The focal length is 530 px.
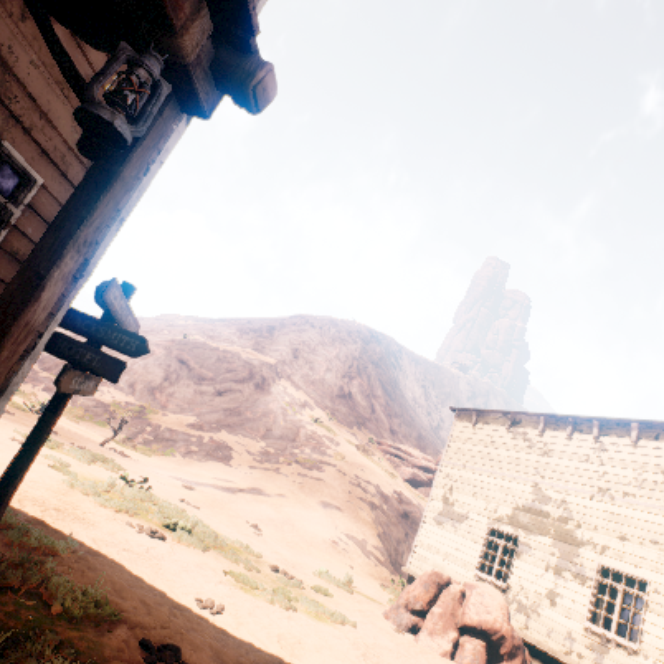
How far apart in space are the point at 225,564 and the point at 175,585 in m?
3.51

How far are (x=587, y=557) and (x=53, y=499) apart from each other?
42.3 feet

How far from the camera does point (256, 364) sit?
157 ft

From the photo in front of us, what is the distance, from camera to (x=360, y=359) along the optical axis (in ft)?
210

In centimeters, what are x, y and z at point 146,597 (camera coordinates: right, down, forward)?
(-237, 334, 705)

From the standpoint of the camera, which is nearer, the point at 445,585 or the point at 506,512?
the point at 445,585

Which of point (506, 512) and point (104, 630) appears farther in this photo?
point (506, 512)

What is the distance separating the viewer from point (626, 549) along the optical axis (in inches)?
538

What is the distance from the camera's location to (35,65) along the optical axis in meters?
3.91

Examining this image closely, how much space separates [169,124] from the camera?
8.86 feet

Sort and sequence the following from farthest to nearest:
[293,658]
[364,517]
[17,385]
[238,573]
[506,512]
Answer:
1. [364,517]
2. [506,512]
3. [238,573]
4. [293,658]
5. [17,385]

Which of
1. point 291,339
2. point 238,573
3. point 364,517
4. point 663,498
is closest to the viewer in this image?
point 238,573

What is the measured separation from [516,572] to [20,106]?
16782mm

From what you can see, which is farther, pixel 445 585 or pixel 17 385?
pixel 445 585

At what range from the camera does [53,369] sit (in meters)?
40.5

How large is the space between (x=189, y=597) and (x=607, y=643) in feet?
34.1

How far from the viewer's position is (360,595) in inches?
646

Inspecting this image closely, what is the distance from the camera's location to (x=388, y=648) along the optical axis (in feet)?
36.6

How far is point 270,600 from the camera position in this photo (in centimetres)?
1023

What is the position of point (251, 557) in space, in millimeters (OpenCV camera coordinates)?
(-2072, 5736, 14173)

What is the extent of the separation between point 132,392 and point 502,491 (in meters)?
32.1

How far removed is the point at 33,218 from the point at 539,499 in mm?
16026

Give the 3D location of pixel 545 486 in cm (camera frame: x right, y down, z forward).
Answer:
(646, 459, 1651)
